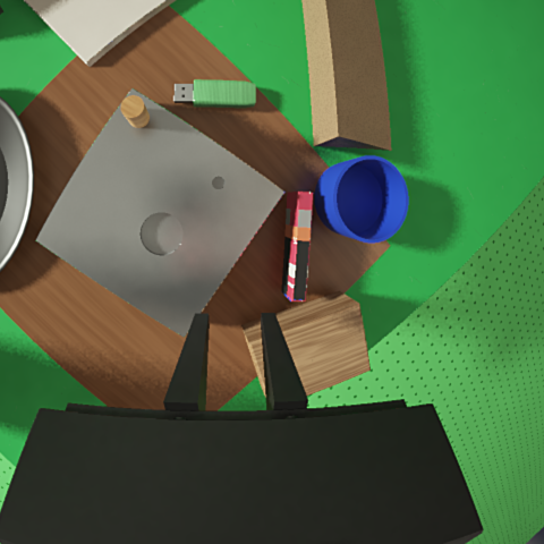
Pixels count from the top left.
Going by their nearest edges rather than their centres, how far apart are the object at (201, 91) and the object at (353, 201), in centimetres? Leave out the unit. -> 6
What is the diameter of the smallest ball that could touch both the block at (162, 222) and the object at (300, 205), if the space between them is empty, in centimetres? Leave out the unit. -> 1
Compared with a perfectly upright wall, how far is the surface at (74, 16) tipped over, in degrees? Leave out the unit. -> 90
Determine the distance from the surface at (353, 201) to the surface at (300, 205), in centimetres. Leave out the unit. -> 5
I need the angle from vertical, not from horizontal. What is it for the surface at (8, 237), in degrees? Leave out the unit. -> 64
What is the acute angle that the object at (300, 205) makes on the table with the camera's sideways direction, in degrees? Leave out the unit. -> 87
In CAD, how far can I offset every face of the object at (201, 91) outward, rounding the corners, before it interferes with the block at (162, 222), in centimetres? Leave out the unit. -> 1
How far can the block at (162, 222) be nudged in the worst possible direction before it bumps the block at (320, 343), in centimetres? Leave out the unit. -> 3
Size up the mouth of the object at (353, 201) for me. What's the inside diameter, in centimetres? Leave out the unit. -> 5
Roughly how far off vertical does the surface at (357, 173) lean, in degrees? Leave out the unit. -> 90
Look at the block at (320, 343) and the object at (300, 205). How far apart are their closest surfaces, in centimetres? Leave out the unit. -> 1
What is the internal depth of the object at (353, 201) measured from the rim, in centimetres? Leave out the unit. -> 3
